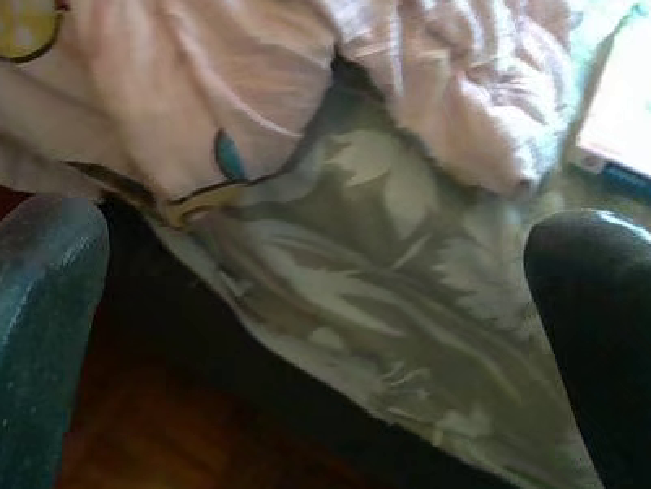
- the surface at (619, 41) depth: 0.42 metres.
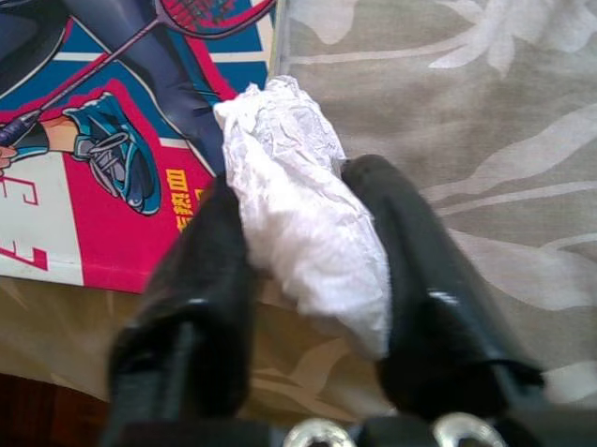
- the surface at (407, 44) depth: 0.11 metres.
